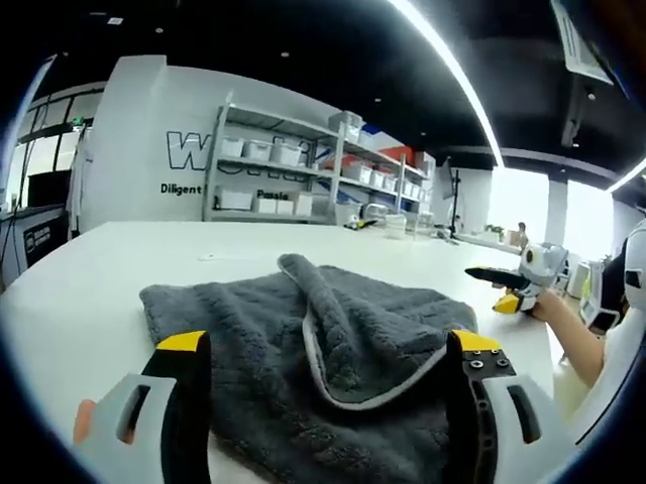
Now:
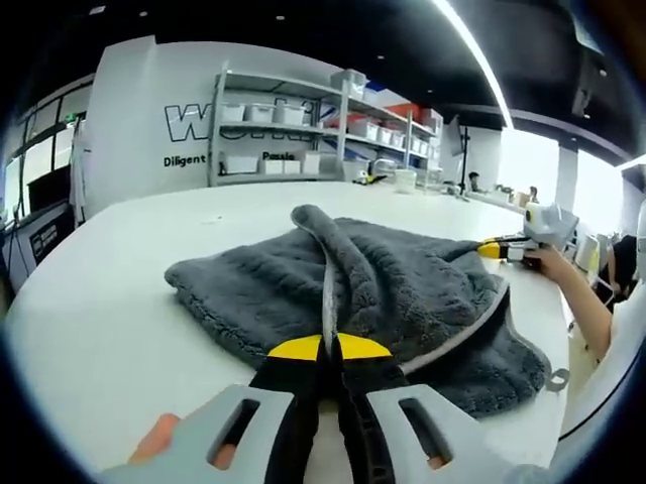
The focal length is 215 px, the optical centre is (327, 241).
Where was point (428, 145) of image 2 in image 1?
[420, 188]
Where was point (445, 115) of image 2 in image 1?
[437, 157]
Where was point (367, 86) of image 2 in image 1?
[363, 128]
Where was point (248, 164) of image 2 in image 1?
[243, 201]
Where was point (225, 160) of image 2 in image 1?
[220, 194]
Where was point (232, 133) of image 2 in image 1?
[229, 168]
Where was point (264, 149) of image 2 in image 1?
[259, 187]
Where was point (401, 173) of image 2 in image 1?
[391, 219]
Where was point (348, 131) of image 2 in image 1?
[342, 174]
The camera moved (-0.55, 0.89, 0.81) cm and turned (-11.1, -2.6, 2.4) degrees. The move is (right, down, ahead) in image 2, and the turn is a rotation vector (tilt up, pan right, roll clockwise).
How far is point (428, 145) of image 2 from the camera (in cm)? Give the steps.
Same point in image 1: (420, 188)
Lens distortion: too large to triangulate
Depth ≈ 377.7 cm
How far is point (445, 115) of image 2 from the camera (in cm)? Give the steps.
Same point in image 1: (437, 157)
Lens distortion: too large to triangulate
Depth ≈ 440.6 cm
